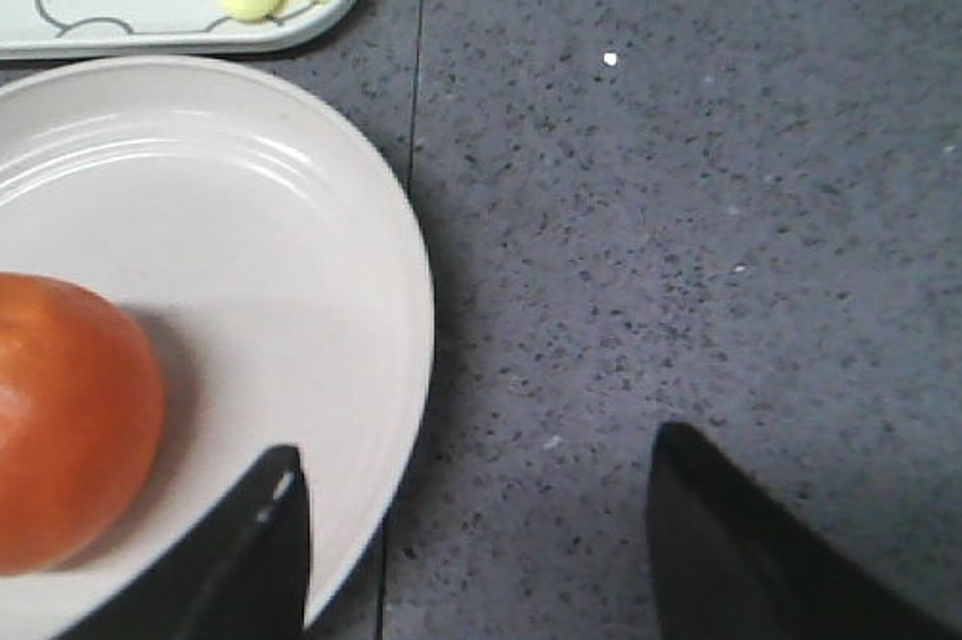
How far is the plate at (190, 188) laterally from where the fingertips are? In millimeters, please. Left: 88 millimetres
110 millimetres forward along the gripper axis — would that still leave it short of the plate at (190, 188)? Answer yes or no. Yes
